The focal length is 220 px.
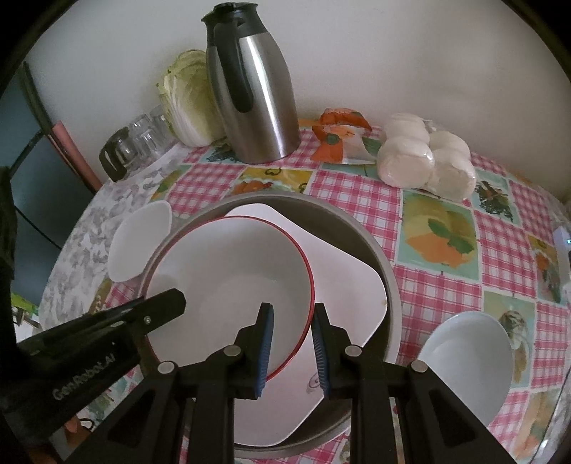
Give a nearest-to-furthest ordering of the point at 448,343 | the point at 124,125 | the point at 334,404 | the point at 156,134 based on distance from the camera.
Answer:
1. the point at 334,404
2. the point at 448,343
3. the point at 156,134
4. the point at 124,125

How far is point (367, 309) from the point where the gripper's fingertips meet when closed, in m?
0.058

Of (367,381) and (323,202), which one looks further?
(323,202)

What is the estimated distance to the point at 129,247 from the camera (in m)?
0.247

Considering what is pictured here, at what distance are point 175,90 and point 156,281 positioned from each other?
1.109 feet

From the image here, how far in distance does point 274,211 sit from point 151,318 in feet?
0.462

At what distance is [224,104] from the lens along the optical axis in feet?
0.873

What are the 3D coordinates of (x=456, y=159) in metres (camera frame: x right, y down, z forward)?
(0.210, -0.116, 0.198)

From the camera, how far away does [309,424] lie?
0.113 m

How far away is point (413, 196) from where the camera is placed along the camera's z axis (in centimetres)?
25.9

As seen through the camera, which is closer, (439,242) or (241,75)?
(241,75)

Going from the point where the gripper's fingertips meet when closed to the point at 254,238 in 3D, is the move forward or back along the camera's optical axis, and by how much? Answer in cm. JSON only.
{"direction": "forward", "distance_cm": 2.1}

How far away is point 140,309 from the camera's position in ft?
0.324

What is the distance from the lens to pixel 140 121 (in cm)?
43.8

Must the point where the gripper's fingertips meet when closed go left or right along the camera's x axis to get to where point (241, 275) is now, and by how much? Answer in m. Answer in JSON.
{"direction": "left", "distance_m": 0.039}

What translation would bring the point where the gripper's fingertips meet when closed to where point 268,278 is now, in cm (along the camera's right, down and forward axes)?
(-1.7, -1.6, 3.2)

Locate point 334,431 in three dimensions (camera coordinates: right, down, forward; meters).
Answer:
(0.029, 0.115, 0.103)

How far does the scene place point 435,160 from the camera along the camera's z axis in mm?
212

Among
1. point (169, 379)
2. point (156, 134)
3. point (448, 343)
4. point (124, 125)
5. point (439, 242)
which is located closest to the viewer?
point (169, 379)

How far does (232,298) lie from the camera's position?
0.549 feet

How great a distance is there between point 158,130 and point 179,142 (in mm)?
63

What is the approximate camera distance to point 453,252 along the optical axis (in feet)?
0.692

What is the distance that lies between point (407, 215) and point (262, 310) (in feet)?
0.741

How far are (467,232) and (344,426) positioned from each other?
0.267m

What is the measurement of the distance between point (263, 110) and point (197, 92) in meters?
0.141

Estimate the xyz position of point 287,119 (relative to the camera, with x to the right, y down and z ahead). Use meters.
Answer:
(-0.003, -0.207, 0.300)
